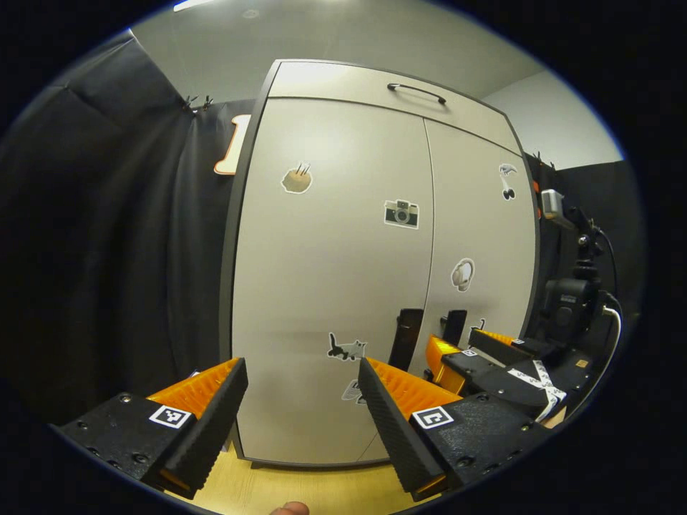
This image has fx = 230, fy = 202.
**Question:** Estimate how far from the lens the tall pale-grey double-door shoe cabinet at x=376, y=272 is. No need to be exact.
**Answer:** 11 inches

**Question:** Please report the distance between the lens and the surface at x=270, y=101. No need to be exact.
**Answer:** 10 inches

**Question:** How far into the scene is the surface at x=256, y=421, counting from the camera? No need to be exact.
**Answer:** 10 inches

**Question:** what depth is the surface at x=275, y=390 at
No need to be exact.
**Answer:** 10 inches

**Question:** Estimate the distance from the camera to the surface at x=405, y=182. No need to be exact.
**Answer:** 11 inches

